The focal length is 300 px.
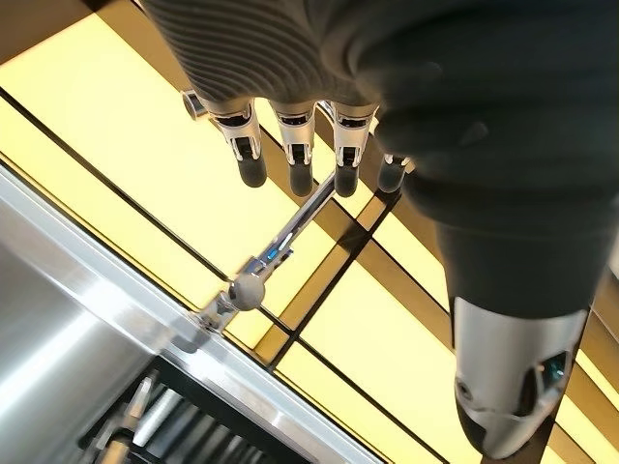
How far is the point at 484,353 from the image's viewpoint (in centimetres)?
7.5

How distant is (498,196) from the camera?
0.06 m

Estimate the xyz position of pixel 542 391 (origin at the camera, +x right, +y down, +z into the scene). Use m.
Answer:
(0.055, 0.035, 0.074)

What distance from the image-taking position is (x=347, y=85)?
0.08m

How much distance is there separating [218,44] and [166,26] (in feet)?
0.04

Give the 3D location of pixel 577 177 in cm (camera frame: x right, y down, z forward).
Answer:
(4.4, -1.2, 5.1)

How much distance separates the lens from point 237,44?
2.77 inches

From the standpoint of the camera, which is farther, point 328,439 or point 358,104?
point 328,439

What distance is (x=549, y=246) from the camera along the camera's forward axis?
0.06 meters

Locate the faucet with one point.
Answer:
[254,283]

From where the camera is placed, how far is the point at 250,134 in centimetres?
14.0

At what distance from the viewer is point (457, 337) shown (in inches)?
3.20

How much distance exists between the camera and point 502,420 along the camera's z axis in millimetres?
83

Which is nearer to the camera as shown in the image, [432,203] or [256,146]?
[432,203]

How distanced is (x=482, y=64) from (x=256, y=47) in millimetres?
49

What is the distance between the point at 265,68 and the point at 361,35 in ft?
0.10

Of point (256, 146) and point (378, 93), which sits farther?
point (256, 146)

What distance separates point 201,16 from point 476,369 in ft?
0.35
